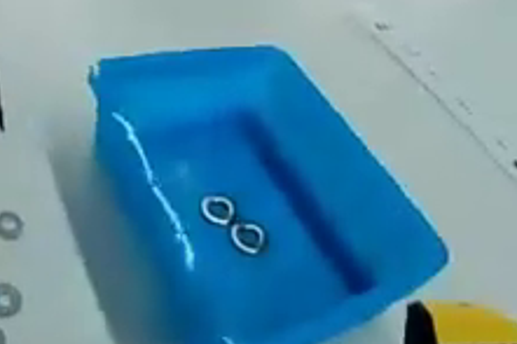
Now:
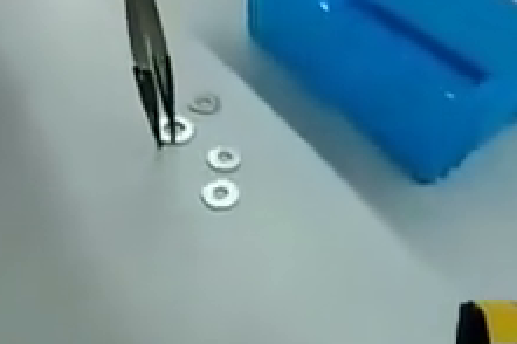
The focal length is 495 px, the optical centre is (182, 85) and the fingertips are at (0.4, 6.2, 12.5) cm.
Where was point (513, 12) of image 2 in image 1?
[404, 208]
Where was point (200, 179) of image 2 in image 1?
out of view
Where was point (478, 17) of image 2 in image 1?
[364, 194]
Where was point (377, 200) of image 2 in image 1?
out of view
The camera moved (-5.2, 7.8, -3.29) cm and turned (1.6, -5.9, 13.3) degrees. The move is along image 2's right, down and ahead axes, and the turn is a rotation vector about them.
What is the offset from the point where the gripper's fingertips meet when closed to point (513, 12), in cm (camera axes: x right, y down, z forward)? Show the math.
Match in image 1: (404, 208)
Lens distortion: too large to triangulate
Depth ≈ 23.8 cm
Right of the camera ≈ 19.1 cm
Down from the camera ≈ -4.2 cm
From the fingertips = (right, down, depth) − fingertips = (19.1, -4.2, 23.8) − (0.4, 6.2, 12.5) = (18.7, -10.4, 11.3) cm
Is that point where the fingertips would close? no
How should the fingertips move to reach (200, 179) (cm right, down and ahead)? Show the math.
Match in image 1: out of view, so can't triangulate
Depth ≈ 21.7 cm
Right of the camera = (x − centre x) × depth / focal length = (200 − 182) × 21.7 / 495 = 0.8 cm
Down from the camera = (y − centre y) × depth / focal length = (179 − 85) × 21.7 / 495 = 4.1 cm
From the fingertips = (right, down, depth) − fingertips = (0.8, 4.1, 21.7) − (0.4, 6.2, 12.5) = (0.4, -2.1, 9.2) cm
Is that point where the fingertips would close? no
